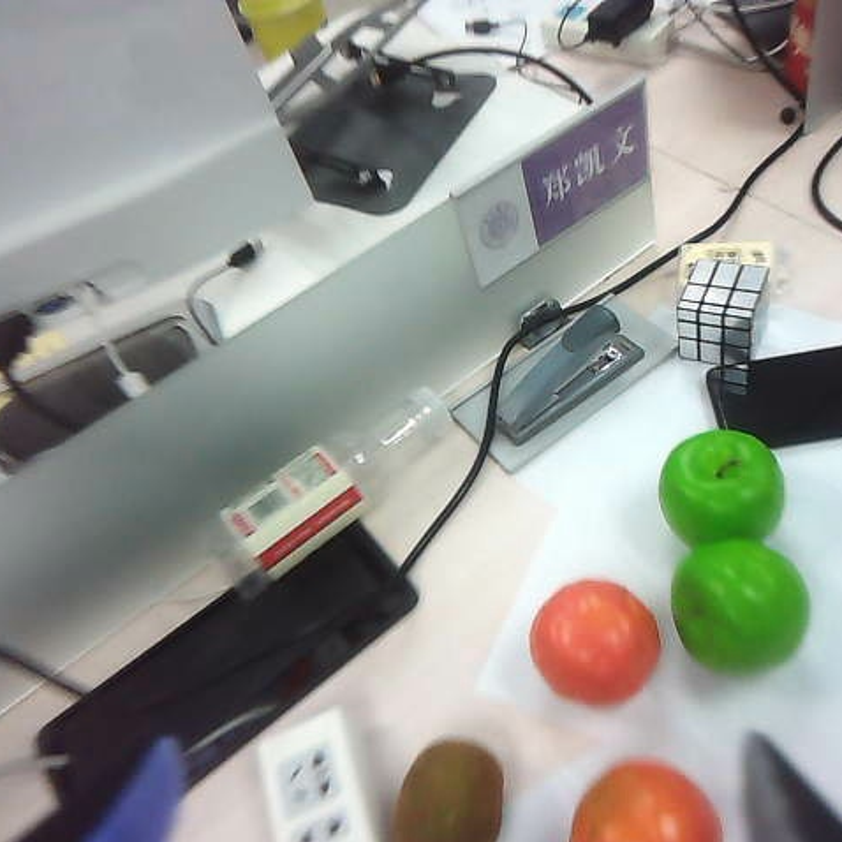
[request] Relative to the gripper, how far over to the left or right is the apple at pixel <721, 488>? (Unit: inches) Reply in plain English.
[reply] About 4.9 inches to the right, I think.
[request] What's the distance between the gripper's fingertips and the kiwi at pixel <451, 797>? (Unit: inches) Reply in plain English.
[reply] It measures 15.0 inches.
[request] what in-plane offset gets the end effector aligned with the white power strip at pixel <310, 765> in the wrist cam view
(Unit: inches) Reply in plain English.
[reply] Move 4.9 inches to the left and 13.0 inches down.
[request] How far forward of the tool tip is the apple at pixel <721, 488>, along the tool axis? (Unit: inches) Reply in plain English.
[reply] Close to 13.8 inches.
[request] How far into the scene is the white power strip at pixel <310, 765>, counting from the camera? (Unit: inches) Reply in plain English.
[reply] Roughly 18.8 inches from the viewpoint.
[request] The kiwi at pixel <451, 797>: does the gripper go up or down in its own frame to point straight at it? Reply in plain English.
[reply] For pointing at the kiwi at pixel <451, 797>, the required vertical shift in the gripper's own frame is down.
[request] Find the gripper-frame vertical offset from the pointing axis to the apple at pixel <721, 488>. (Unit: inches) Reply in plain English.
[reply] For the arm to point straight at the apple at pixel <721, 488>, its up/down shift in the gripper frame is 7.7 inches down.
